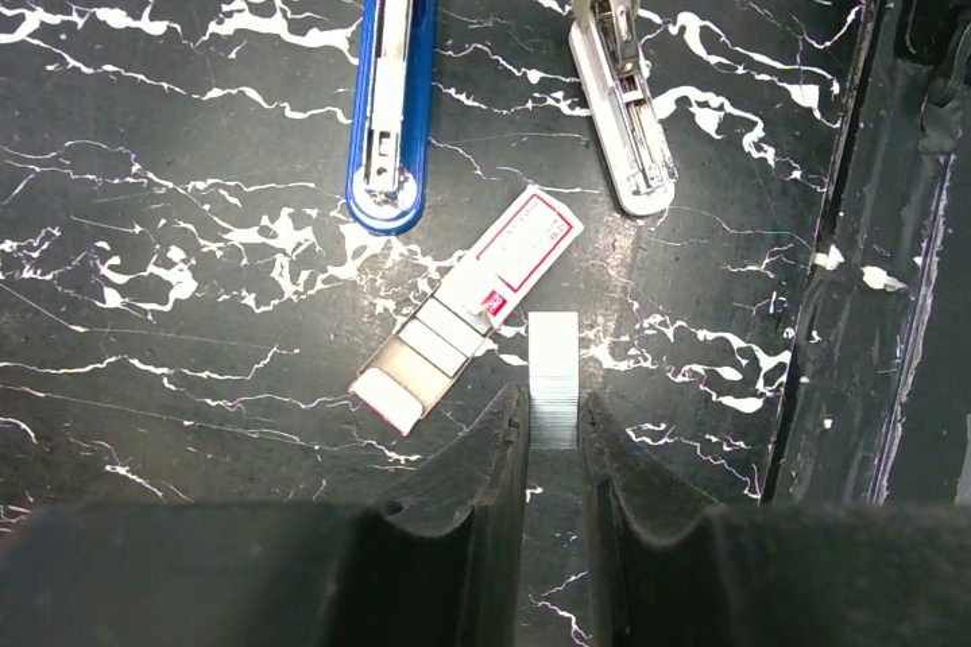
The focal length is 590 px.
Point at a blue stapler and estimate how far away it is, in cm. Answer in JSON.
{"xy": [398, 26], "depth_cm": 26.1}
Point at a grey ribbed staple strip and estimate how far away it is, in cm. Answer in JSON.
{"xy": [553, 326], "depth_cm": 14.3}
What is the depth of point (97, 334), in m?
0.264
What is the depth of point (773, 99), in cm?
32.6
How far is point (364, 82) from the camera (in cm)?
27.7
